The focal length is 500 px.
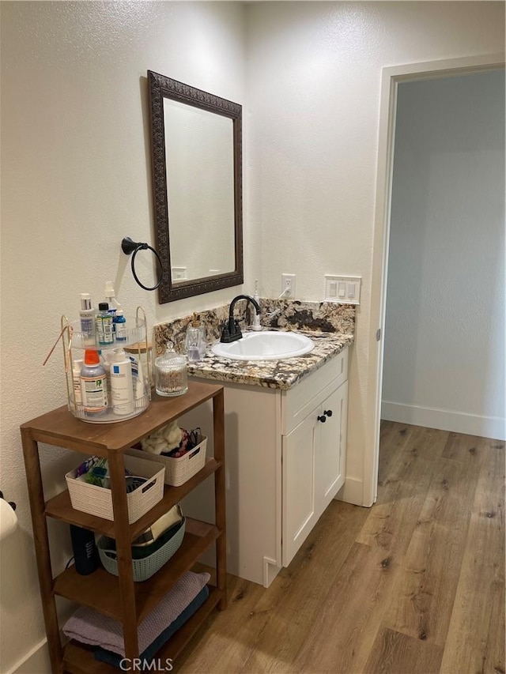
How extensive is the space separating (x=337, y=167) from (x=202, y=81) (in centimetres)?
66

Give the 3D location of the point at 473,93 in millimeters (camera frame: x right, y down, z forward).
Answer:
(1243, -1370, 2818)

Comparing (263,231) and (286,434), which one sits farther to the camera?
(263,231)

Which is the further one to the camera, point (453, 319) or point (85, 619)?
point (453, 319)

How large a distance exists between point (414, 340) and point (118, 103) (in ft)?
7.63

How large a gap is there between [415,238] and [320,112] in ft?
4.04

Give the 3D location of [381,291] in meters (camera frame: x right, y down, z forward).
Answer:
(0.57, -0.20, 2.23)

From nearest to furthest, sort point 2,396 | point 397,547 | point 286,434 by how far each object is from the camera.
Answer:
point 2,396
point 286,434
point 397,547

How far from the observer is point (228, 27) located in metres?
2.12

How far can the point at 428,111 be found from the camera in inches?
115

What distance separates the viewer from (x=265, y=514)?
1847 mm

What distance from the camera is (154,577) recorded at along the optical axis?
4.92 feet

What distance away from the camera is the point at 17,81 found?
1304mm

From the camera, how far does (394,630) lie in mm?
1727

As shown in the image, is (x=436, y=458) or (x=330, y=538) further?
(x=436, y=458)

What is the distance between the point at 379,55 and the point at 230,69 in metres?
0.62

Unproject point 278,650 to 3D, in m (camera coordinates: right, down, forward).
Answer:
(0.08, 1.04, 1.66)

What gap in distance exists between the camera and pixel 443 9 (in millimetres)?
1892

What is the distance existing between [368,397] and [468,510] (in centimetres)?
74

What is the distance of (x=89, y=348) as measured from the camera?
1.34m

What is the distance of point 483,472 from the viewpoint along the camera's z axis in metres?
2.75

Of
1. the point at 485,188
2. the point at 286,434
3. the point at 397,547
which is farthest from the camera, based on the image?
the point at 485,188

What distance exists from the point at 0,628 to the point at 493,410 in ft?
9.24
